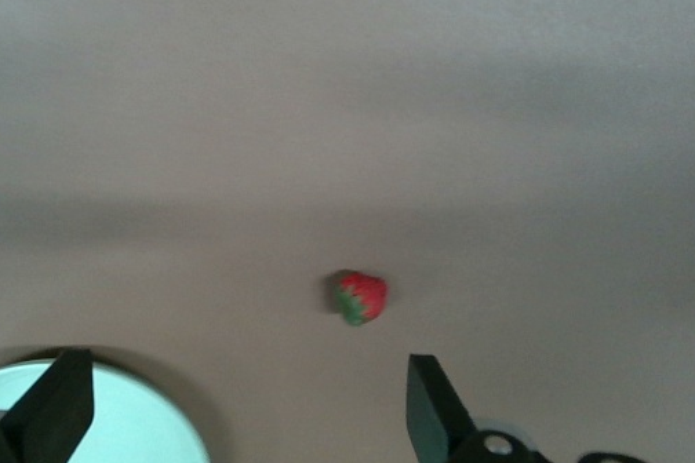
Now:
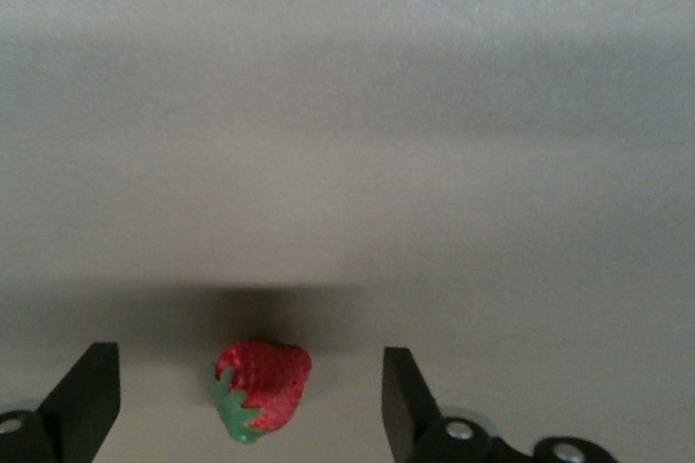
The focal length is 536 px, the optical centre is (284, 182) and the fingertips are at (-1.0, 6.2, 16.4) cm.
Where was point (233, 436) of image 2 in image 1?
[349, 321]
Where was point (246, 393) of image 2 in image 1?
[368, 297]
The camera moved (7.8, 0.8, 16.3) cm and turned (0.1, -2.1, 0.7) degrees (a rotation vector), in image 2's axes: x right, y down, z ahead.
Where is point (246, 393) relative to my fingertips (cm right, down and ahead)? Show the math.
Same point in image 1: (368, 297)
Lens distortion: small
Without the rotation = (368, 297) rotated by (-0.1, 2.1, -0.7) degrees = (390, 298)
Parallax in x = 390 - 246 = 144 px
Pixels from centre = 390 - 284 = 106 px
Depth = (focal length * move right - pixels from centre * move ahead) / parallax = (536 * 7.8 - 106 * 16.3) / 144 = (4180.8 - 1727.8) / 144 = 2453 / 144 = 17.0 cm
Right of the camera = (x - centre x) * depth / focal length = (246 - 284) * 17.0 / 536 = -1.2 cm
Down from the camera = (y - centre y) * depth / focal length = (393 - 182) * 17.0 / 536 = 6.7 cm
Offset = (right, down, depth) - fingertips = (-1.2, 6.7, 17.0) - (-1.0, 6.2, 16.4) = (-0.2, 0.5, 0.6) cm
Would the fingertips close on that exact spot? maybe
